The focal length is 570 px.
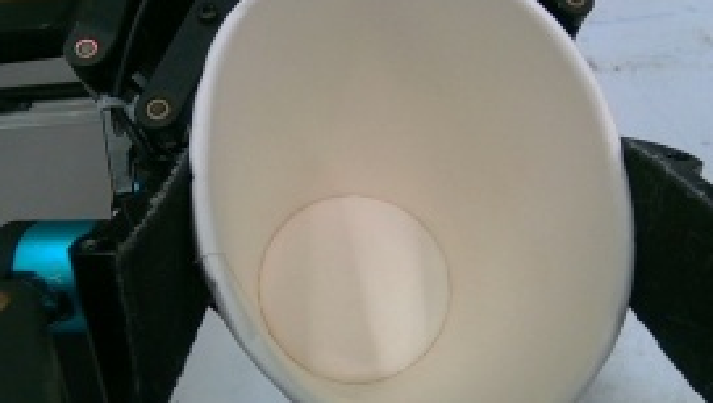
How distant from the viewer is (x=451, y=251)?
14.6 centimetres

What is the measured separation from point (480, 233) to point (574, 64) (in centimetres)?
4.7

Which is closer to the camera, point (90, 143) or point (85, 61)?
point (85, 61)

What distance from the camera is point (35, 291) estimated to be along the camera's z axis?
7.1cm

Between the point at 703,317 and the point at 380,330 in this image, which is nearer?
the point at 703,317

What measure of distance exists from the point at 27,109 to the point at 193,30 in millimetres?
1614

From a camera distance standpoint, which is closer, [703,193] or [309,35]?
[703,193]

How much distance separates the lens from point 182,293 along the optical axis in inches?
3.46

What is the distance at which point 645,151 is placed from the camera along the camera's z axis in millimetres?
95

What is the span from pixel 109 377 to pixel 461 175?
3.62 inches

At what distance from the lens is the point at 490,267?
0.129 m

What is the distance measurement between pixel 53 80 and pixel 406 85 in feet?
5.619

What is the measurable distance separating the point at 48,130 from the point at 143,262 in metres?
1.571

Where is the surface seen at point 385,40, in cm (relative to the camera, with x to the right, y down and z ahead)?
(0.6, -3.4, 12.3)

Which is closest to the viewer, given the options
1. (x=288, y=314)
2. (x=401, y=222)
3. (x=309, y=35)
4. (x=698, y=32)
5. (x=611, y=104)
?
(x=309, y=35)

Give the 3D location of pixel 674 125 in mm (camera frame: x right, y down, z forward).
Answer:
(199, -48, 353)

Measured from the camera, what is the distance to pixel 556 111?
110 mm

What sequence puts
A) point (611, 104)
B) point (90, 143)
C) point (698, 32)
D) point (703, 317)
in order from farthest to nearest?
point (90, 143) > point (698, 32) > point (611, 104) > point (703, 317)

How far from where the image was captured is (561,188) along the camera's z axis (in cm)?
11.0

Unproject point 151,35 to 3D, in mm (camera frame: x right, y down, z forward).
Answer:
(-49, -40, 138)

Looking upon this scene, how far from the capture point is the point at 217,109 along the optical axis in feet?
0.305

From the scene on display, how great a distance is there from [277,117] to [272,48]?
2.0 centimetres

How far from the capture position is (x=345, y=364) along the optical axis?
128mm
